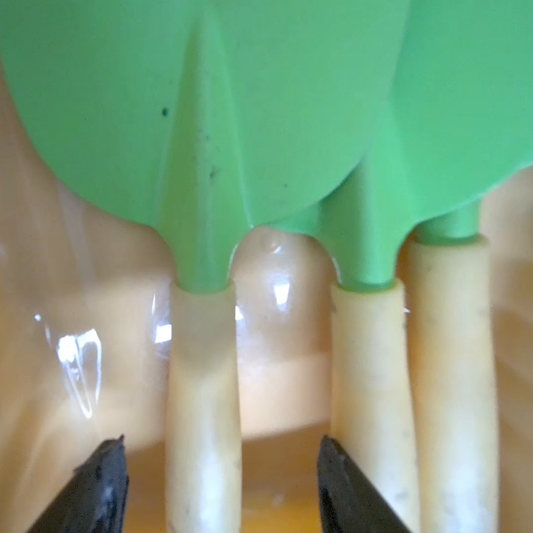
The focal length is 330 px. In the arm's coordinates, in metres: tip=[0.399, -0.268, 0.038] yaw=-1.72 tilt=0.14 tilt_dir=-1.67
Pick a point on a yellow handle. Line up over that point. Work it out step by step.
Yellow handle: at (196, 527)
Going straight down, the gripper lands at: (219, 456)
Gap right in the picture ≈ -0.008 m
Gap up in the picture ≈ -0.007 m
Picture right, in the arm's axes = (cos(yaw), sin(yaw)) = (cos(-1.72), sin(-1.72)) = (-0.149, -0.989)
Picture up, in the arm's axes = (-sin(yaw), cos(yaw)) = (0.989, -0.149)
Move = gap right × picture right + gap up × picture up = -0.008 × (-0.149, -0.989) + (-0.007) × (0.989, -0.149) = (-0.006, 0.009) m
Target = tip + move = (0.399, -0.268) + (-0.006, 0.009) = (0.393, -0.259) m
Length of the move = √((-0.006)² + 0.009²) = 0.011 m
Lined up before the move (within 0.02 m)? 0.011 < 0.02, so yes
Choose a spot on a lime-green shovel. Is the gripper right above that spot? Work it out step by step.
Lime-green shovel: at (199, 94)
Going straight down, the gripper lands at: (219, 456)
Gap right in the picture ≈ -0.003 m
Gap up in the picture ≈ 0.088 m
Picture right, in the arm's axes = (cos(yaw), sin(yaw)) = (cos(-1.72), sin(-1.72)) = (-0.149, -0.989)
Picture up, in the arm's axes = (-sin(yaw), cos(yaw)) = (0.989, -0.149)
Move = gap right × picture right + gap up × picture up = -0.003 × (-0.149, -0.989) + 0.088 × (0.989, -0.149) = (0.087, -0.010) m
Target = tip + move = (0.399, -0.268) + (0.087, -0.010) = (0.486, -0.278) m
Length of the move = √(0.087² + (-0.010)²) = 0.088 m
Lined up (within 0.02 m)? 0.088 ≥ 0.02, so no
